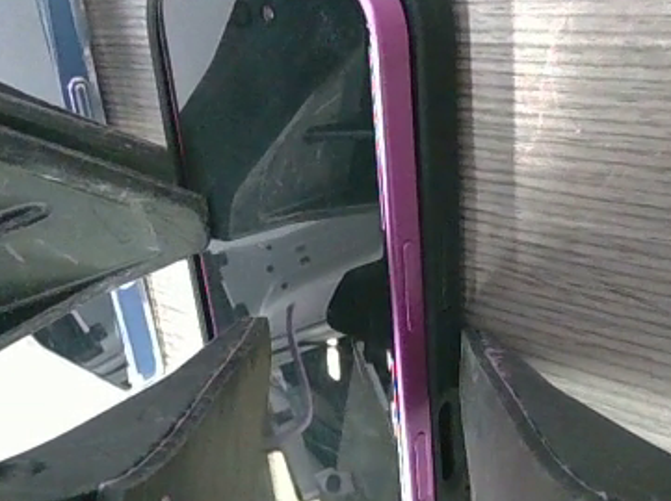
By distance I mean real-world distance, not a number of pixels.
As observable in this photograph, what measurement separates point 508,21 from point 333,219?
0.05 metres

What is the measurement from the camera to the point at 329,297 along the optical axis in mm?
147

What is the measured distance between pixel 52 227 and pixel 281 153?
0.169 ft

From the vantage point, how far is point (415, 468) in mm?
146

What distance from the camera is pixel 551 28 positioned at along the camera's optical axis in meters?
0.12

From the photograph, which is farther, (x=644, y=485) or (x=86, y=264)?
(x=86, y=264)

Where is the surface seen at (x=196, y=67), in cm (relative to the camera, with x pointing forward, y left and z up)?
(15.3, 2.9, 3.8)

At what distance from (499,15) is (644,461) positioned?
0.08 metres

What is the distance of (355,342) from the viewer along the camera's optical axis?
14.5 cm

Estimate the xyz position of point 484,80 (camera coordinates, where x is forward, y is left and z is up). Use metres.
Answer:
(0.126, -0.026, 0.030)

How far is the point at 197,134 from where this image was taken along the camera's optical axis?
16.1cm

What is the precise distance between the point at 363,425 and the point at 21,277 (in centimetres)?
7.9

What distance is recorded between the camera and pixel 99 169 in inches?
6.07

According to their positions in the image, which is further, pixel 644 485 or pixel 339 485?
pixel 339 485

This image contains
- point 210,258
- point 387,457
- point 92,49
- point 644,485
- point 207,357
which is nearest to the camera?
point 644,485

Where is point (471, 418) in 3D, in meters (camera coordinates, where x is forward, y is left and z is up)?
(0.129, -0.024, -0.030)

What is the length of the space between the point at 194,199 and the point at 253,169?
0.069 ft

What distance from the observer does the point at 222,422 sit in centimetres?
10.5

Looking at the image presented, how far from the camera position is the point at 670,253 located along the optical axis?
11.6 centimetres

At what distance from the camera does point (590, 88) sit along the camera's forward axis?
11.4 centimetres

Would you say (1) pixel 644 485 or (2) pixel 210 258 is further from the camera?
(2) pixel 210 258

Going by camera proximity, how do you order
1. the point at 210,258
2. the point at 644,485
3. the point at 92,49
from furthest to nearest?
the point at 92,49
the point at 210,258
the point at 644,485

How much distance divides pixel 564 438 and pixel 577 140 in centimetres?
5.5
